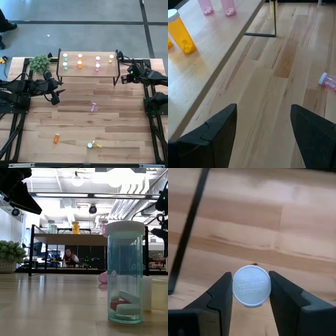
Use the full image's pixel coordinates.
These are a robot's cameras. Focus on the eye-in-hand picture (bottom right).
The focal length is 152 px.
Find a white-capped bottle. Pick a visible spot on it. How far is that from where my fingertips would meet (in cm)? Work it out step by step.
Where the fingertips would meet: at (251, 277), depth ~ 10.9 cm
White-capped bottle: at (252, 286), depth ~ 9.8 cm
Ahead = object depth - fingertip depth = 9.8 - 10.9 = -1.1 cm
Right of the fingertips ~ -0.1 cm
Down from the fingertips ~ 0.4 cm
Straight-line distance = sqrt(ahead**2 + right**2 + down**2) = sqrt((-1.1)**2 + (-0.1)**2 + 0.4**2) = 1.2 cm
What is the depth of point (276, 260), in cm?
18.9
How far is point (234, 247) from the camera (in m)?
0.196
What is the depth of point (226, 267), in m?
0.191
